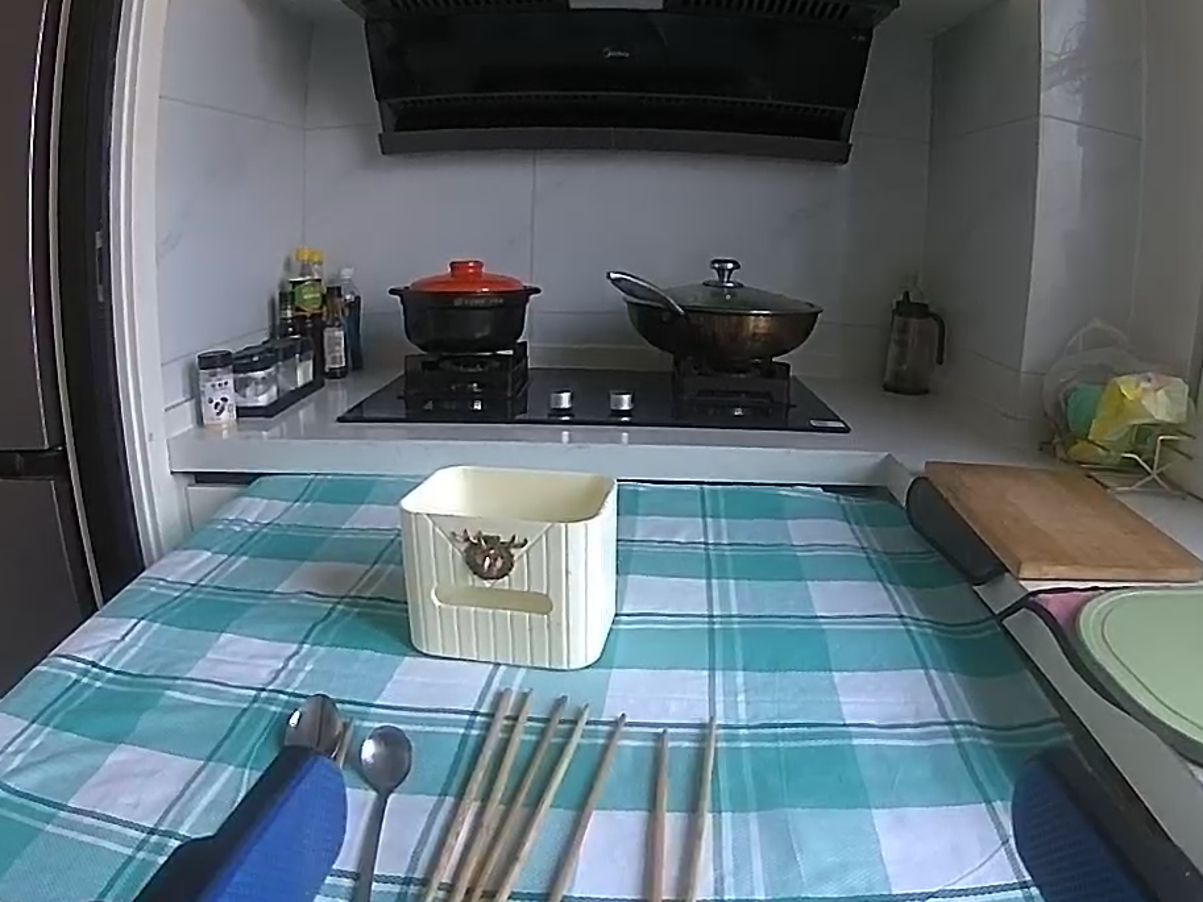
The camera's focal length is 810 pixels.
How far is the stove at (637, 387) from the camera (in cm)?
139.8
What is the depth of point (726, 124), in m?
1.377
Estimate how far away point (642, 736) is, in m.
0.559
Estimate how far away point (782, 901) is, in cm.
41.0
